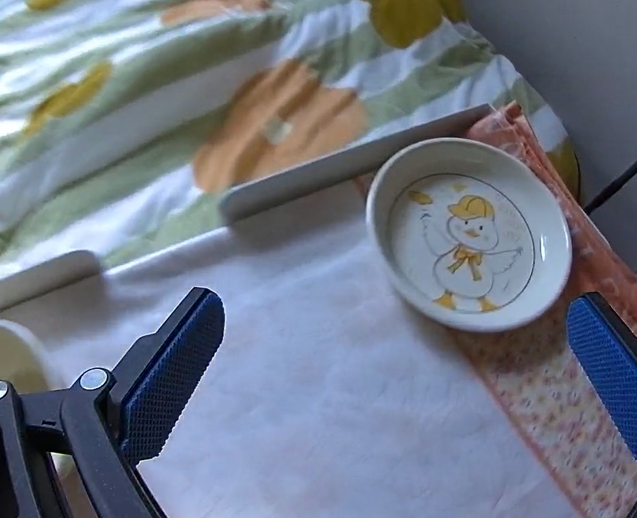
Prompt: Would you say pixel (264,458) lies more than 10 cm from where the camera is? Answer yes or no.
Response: Yes

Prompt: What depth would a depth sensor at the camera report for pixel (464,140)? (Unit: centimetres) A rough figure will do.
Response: 34 cm

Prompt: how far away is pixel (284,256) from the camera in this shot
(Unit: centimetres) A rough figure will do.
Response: 33 cm

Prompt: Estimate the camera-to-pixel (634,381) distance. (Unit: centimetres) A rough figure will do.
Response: 7 cm

